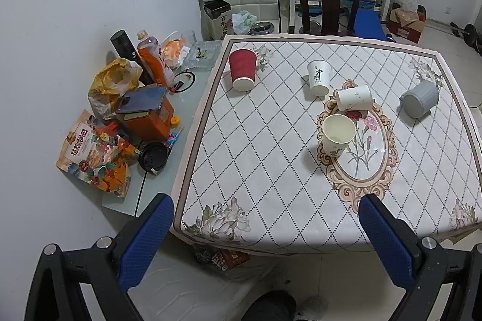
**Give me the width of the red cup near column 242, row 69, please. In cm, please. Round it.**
8

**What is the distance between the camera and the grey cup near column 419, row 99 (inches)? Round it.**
20

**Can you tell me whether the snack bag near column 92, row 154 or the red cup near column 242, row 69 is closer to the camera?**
snack bag

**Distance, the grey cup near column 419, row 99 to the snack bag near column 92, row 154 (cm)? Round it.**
86

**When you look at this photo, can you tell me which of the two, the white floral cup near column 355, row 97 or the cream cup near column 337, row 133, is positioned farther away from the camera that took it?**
white floral cup

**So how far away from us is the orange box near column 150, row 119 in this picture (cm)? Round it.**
51

